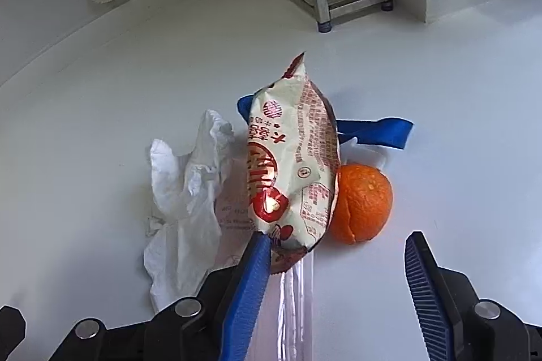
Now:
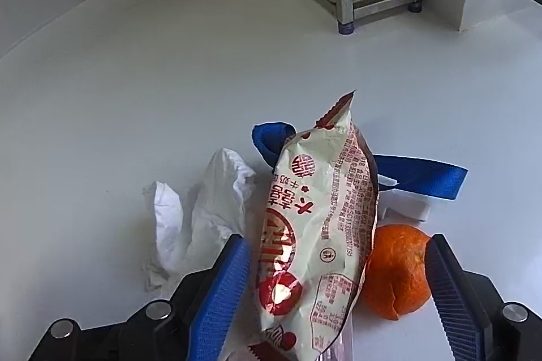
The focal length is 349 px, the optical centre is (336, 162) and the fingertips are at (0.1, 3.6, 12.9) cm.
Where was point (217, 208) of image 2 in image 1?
[203, 158]
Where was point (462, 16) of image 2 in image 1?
[426, 8]
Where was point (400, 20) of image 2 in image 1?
[373, 17]
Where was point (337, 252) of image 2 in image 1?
[311, 169]
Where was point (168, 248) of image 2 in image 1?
[165, 194]
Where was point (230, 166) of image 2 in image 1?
[210, 120]
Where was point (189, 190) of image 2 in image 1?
[184, 155]
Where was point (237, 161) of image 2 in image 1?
[215, 116]
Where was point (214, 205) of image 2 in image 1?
[201, 157]
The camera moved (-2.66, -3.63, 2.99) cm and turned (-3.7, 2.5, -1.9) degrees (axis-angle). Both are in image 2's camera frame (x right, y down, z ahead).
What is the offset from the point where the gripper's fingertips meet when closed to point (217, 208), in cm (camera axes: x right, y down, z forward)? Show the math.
Match in image 1: (203, 158)
Lens distortion: small
With the camera's turn undone = (203, 158) rotated by (3.7, -2.5, 1.9) degrees = (185, 130)
Disparity in y = 130 − 208 = -78 px
Pixels from centre = 130 − 162 = -32 px
Depth = (focal length × move down − pixels from centre × move ahead) / disparity = (349 × (-3.63) − (-32) × 2.99) / (-78) = (-1266.87 − (-95.68)) / (-78) = -1171.19 / (-78) = 15.0 cm
Right of the camera ≈ -5.4 cm
Down from the camera ≈ 2.1 cm
From the fingertips = (right, down, depth) − fingertips = (-5.4, 2.1, 15.0) − (0.1, 3.6, 12.9) = (-5.5, -1.5, 2.1) cm
Between the fingers? no
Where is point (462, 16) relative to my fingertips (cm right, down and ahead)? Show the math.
Match in image 1: (426, 8)
Lens distortion: too large to triangulate
Depth ≈ 24.8 cm
Right of the camera ≈ 10.0 cm
Down from the camera ≈ -11.7 cm
From the fingertips = (right, down, depth) − fingertips = (10.0, -11.7, 24.8) − (0.1, 3.6, 12.9) = (9.9, -15.3, 11.9) cm
Between the fingers? no
